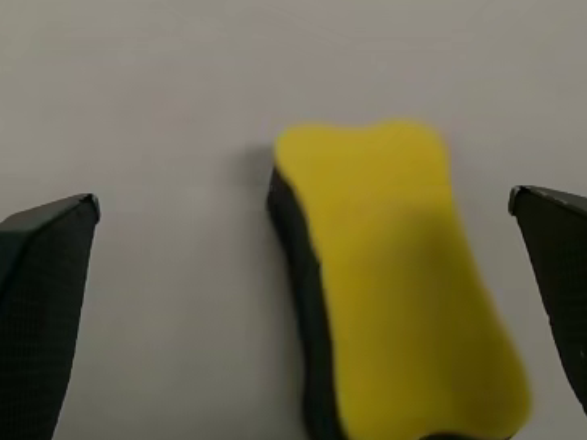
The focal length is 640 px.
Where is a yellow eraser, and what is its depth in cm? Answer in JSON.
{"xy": [395, 289], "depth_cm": 11.4}
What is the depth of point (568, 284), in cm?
8.7
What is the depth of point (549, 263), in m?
0.09
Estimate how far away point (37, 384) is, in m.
0.08
